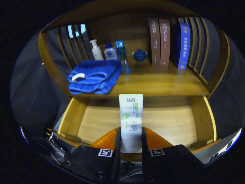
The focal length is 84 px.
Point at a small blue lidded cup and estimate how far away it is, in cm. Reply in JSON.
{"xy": [140, 54], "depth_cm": 34.2}
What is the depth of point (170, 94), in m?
0.220
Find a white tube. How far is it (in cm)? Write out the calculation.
Position in the image: (131, 120)
Opposite edges: (120, 123), (142, 123)
Size in the image = 142 - 120 = 22 px
Actual size ≈ 3.5 cm
Distance from the camera = focal length × actual size / size in the image = 84 × 3.5 / 22 = 13.4 cm
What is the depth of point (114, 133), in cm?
12.1
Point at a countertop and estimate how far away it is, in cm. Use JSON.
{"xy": [155, 86], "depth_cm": 24.9}
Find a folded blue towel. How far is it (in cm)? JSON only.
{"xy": [94, 76], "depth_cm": 24.1}
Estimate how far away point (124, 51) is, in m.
0.336
